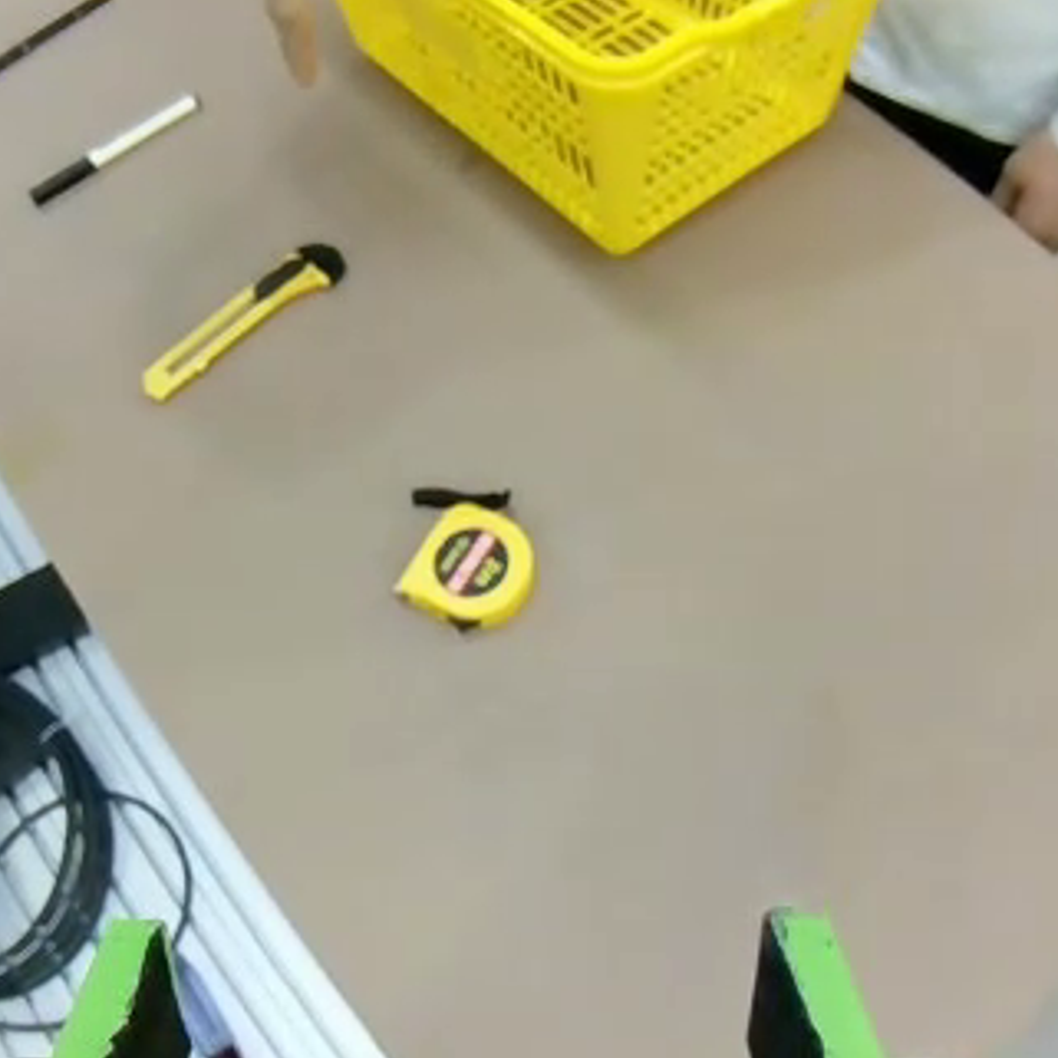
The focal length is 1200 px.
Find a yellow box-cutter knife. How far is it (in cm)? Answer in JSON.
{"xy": [311, 268], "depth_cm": 73.6}
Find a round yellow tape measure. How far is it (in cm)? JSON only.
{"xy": [472, 565], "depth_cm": 62.5}
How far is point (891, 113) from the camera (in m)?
0.795
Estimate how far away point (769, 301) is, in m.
0.663
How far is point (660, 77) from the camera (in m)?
0.546
